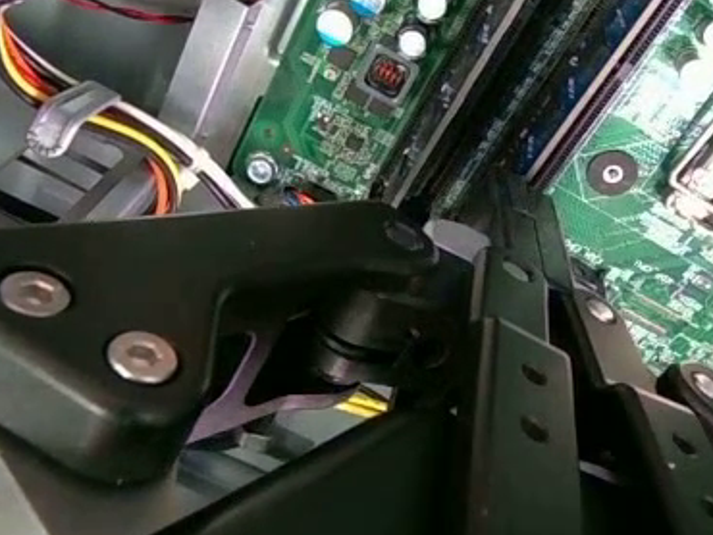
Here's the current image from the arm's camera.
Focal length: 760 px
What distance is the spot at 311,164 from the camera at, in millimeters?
190

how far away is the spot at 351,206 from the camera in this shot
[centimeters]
11.6

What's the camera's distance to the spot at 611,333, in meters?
0.119

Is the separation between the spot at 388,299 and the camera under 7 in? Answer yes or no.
yes

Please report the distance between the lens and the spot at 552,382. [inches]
3.6

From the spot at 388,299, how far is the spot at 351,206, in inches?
0.7

